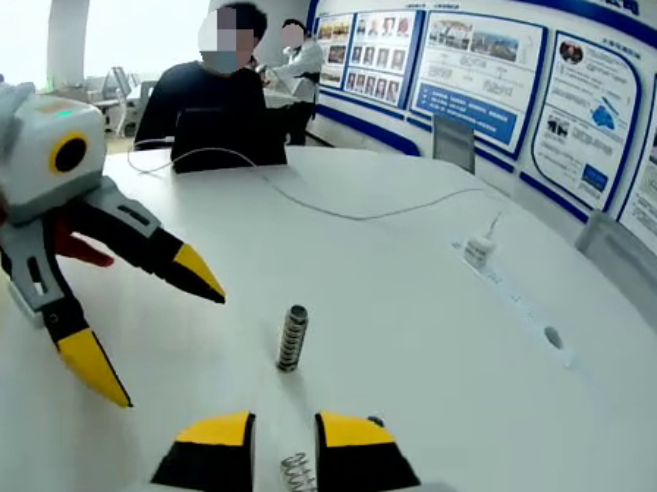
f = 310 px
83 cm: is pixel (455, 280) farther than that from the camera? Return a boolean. False
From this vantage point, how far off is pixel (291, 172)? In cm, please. It's roughly 58.4 cm from the lens.
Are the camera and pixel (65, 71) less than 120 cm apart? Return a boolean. False
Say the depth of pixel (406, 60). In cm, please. 250.7 cm or so.
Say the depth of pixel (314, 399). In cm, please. Somewhere near 19.8 cm.
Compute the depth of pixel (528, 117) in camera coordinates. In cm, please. The camera is 166.8 cm from pixel (528, 117).
